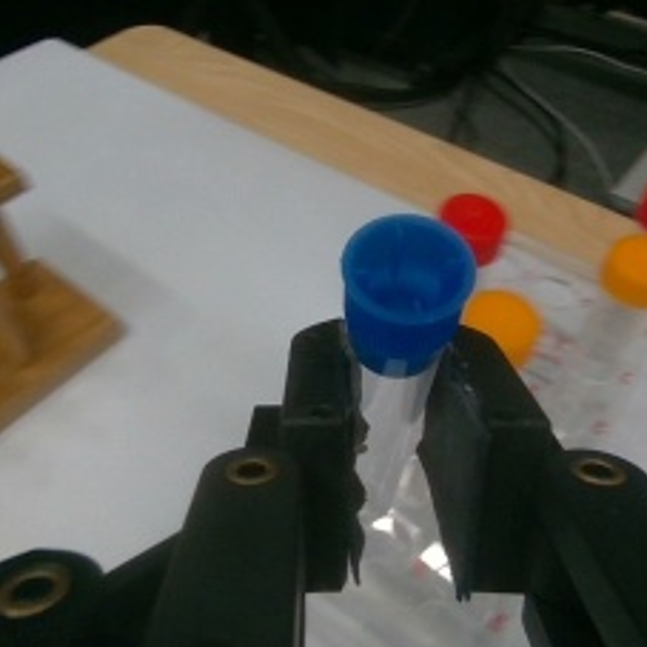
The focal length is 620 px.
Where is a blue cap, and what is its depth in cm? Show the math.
Pixel: (406, 260)
Opposite edges: (346, 294), (468, 294)
Size in the image = 468 - 346 = 122 px
True size ≈ 1.3 cm
Distance = focal length · true size / size in the image = 620 · 1.3 / 122 = 6.6 cm
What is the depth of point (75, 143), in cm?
41.6
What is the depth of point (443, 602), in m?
0.164
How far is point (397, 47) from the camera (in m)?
1.476
